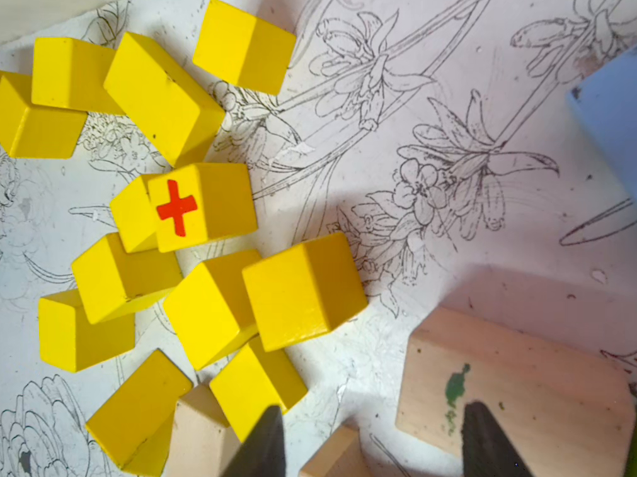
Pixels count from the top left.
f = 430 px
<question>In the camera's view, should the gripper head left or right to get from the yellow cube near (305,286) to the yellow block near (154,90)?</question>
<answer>Left.</answer>
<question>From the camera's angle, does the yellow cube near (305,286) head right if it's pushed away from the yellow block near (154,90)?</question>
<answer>Yes.</answer>
